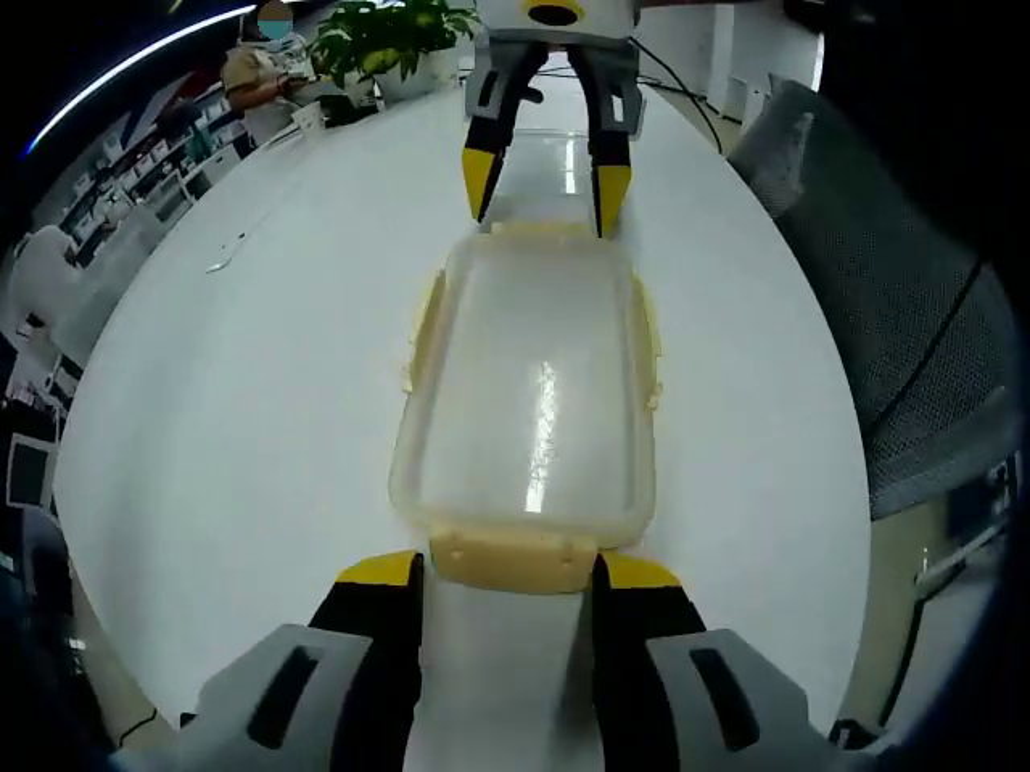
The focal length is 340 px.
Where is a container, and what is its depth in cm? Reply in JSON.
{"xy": [523, 457], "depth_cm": 14.2}
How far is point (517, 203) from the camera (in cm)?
23.3
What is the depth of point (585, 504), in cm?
13.1
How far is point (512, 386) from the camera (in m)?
0.158
